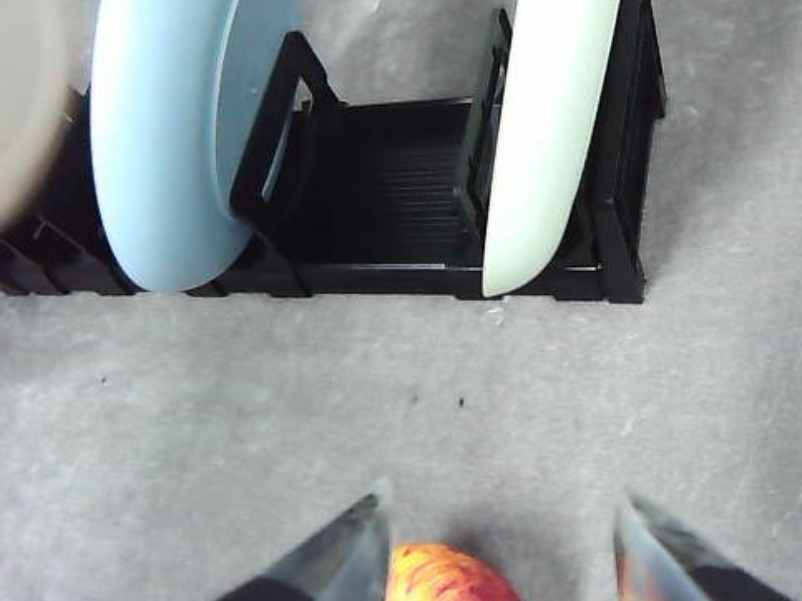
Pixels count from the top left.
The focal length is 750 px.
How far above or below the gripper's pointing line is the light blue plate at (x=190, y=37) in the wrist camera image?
8.4 centimetres up
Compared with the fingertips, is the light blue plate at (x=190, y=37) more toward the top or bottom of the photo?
top
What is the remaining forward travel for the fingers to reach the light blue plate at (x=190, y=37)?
17.2 centimetres
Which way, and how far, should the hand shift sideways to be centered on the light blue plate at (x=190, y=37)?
11.0 centimetres left
